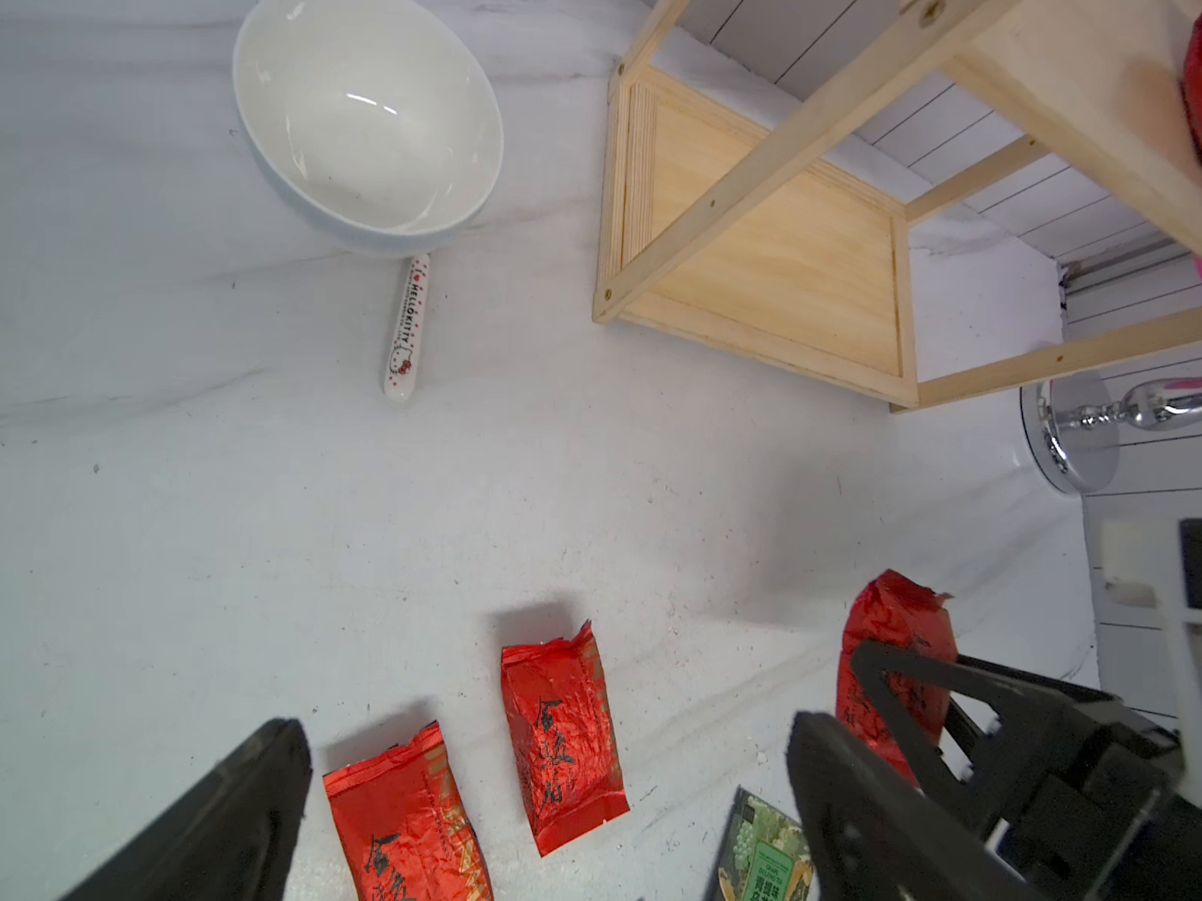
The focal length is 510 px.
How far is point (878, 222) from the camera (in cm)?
44.4
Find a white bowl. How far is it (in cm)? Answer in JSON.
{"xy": [363, 93], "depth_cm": 27.2}
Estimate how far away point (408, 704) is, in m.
0.261
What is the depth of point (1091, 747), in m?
0.179
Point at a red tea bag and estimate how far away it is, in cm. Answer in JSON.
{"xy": [556, 705], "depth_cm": 26.2}
